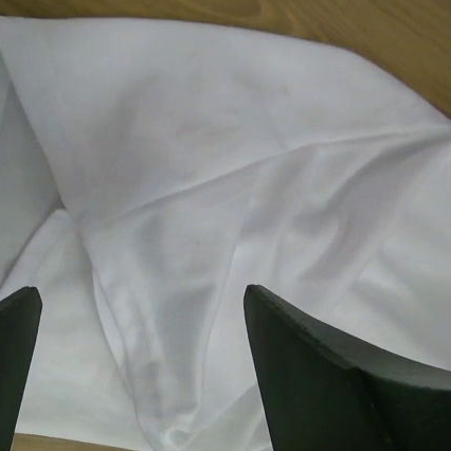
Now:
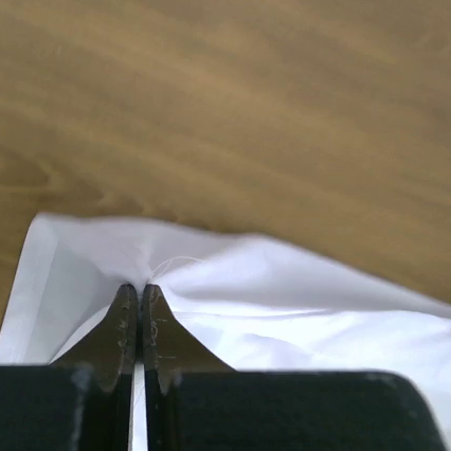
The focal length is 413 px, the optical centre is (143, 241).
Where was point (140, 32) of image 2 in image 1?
out of view
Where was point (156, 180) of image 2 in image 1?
out of view
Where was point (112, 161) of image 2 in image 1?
out of view
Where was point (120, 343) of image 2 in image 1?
on the gripper
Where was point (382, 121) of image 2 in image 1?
out of view
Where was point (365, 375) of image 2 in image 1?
on the gripper
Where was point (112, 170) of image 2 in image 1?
out of view
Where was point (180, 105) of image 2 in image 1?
out of view
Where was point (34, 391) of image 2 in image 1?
on the gripper
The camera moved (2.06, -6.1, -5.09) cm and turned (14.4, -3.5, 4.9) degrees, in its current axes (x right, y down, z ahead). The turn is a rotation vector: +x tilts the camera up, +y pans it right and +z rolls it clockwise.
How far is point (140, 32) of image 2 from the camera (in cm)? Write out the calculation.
Match in image 1: out of view, so can't triangulate
Depth by eye ≈ 27.7 cm
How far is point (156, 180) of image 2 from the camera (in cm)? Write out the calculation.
Match in image 1: out of view, so can't triangulate
Depth by eye ≈ 27.6 cm
